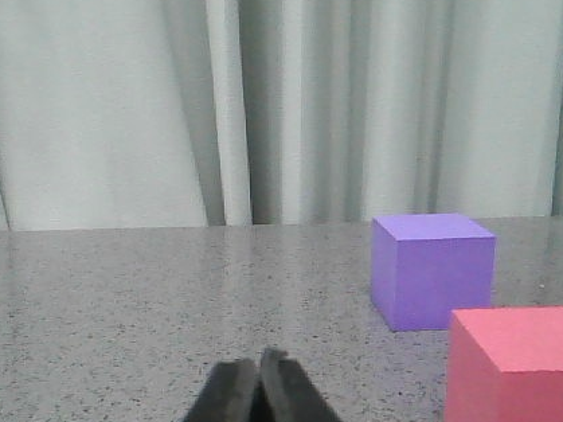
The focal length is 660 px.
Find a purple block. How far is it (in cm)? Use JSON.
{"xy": [431, 260], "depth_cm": 39.7}
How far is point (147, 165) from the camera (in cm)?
64.7
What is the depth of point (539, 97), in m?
0.64
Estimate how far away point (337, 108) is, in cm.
65.6
